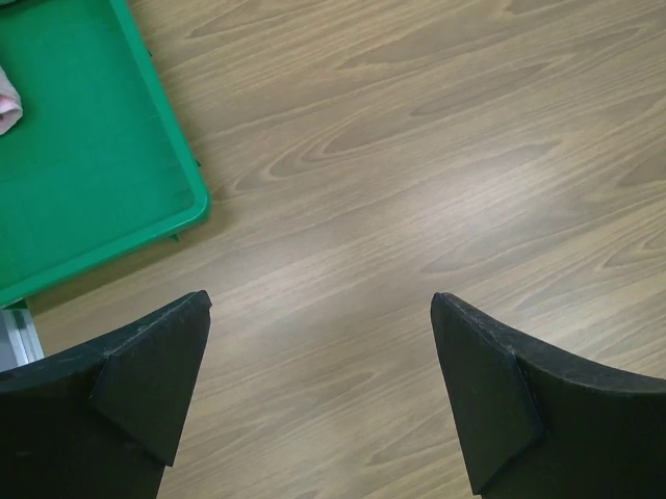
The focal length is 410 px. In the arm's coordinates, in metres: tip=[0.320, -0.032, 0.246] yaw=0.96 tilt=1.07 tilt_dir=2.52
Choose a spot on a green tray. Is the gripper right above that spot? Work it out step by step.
Green tray: at (100, 179)
Spot straight below the gripper: (329, 317)
Error right in the picture ≈ -0.220 m
Error up in the picture ≈ 0.133 m
Picture right, in the arm's axes = (cos(yaw), sin(yaw)) = (cos(0.96), sin(0.96)) = (0.574, 0.819)
Picture up, in the arm's axes = (-sin(yaw), cos(yaw)) = (-0.819, 0.574)
Move = error right × picture right + error up × picture up = -0.220 × (0.574, 0.819) + 0.133 × (-0.819, 0.574) = (-0.235, -0.104) m
New position = tip + move = (0.320, -0.032) + (-0.235, -0.104) = (0.085, -0.136) m
Length of the move = √((-0.235)² + (-0.104)²) = 0.257 m
Lined up (within 0.02 m)? 0.257 ≥ 0.02, so no
